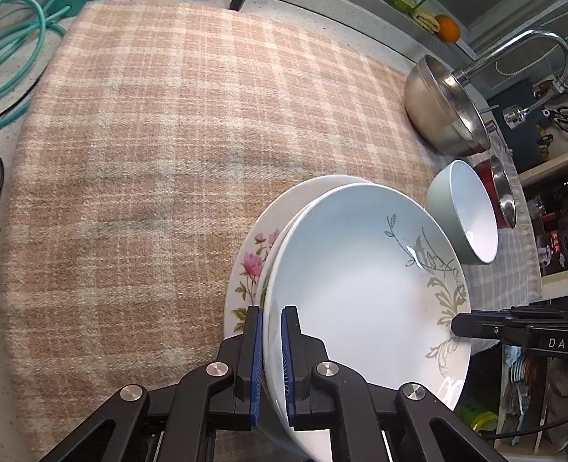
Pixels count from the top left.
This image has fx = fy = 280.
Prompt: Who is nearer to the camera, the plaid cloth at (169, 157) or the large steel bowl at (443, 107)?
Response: The plaid cloth

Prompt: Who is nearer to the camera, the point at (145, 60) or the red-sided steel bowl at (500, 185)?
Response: The point at (145, 60)

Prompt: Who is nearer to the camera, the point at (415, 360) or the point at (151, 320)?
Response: The point at (151, 320)

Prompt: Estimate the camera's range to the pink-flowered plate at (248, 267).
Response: Approximately 14.4 cm

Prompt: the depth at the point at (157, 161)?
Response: Approximately 16.4 cm

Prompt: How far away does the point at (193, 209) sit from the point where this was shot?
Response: Approximately 16.9 cm

